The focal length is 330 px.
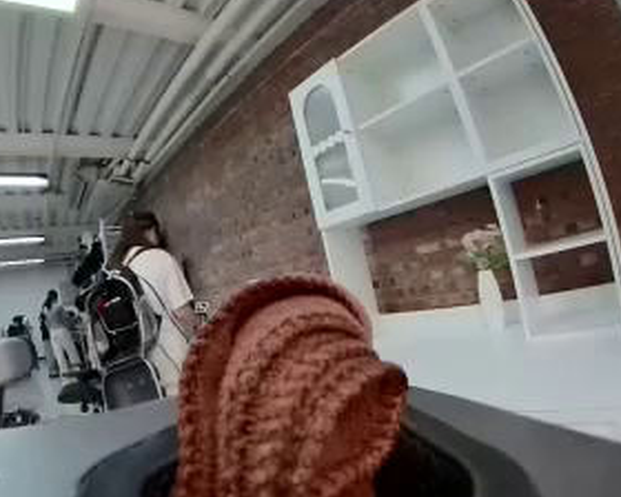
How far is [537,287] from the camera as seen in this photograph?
3.577ft

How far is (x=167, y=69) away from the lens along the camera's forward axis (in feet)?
7.895

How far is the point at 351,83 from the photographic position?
4.198ft

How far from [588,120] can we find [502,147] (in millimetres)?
319

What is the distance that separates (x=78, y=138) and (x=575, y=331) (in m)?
4.040

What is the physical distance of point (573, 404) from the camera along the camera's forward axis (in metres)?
0.532

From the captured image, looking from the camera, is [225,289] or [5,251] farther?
[5,251]

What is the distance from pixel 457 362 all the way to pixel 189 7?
2390 mm

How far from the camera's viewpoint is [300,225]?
6.456 ft

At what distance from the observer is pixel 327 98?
1297 mm

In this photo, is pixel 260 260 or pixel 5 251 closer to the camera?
pixel 260 260

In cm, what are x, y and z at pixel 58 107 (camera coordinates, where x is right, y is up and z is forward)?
(-225.8, 120.8, 242.5)

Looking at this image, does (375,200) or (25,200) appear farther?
(25,200)

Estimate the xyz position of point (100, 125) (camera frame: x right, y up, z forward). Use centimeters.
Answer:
(-215.0, 121.8, 296.2)

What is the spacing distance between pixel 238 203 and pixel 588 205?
2109 mm

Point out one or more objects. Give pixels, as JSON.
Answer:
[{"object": "rust-red knitted cloth", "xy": [280, 438]}]

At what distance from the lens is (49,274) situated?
3839 mm

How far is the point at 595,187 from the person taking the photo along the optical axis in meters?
0.707
